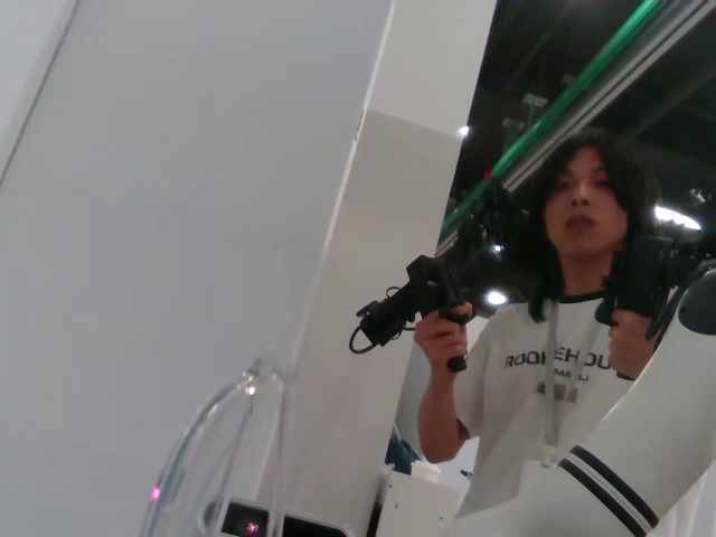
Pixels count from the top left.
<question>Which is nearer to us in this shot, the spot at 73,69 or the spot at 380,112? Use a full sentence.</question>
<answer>Comparing the spot at 73,69 with the spot at 380,112, the nearer to the camera is the spot at 73,69.</answer>
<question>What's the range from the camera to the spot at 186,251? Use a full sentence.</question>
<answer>The estimated depth of the spot at 186,251 from the camera is 0.79m.</answer>
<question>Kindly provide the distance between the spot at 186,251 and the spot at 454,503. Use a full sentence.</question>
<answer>The spot at 454,503 lies at a distance from the spot at 186,251 of about 1.19m.</answer>
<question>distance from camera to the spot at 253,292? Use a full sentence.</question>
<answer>The estimated depth of the spot at 253,292 from the camera is 0.79m.</answer>
